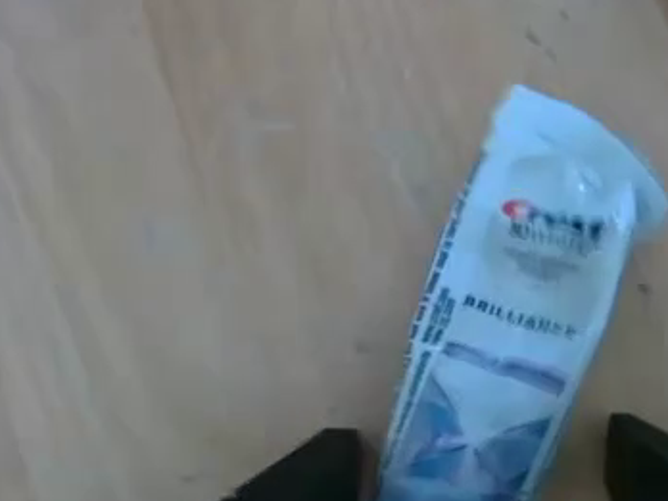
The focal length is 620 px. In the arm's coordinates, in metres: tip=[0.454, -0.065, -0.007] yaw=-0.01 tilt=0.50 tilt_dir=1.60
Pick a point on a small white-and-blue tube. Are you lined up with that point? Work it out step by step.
Small white-and-blue tube: at (507, 340)
Spot straight below the gripper: (481, 437)
Error right in the picture ≈ 0.002 m
Error up in the picture ≈ 0.014 m
Picture right, in the arm's axes = (cos(yaw), sin(yaw)) = (cos(-0.01), sin(-0.01)) = (1.000, -0.010)
Picture up, in the arm's axes = (-sin(yaw), cos(yaw)) = (0.010, 1.000)
Move = error right × picture right + error up × picture up = 0.002 × (1.000, -0.010) + 0.014 × (0.010, 1.000) = (0.002, 0.014) m
New position = tip + move = (0.454, -0.065) + (0.002, 0.014) = (0.456, -0.051) m
Length of the move = √(0.002² + 0.014²) = 0.014 m
Lined up (within 0.02 m)? 0.014 < 0.02, so yes
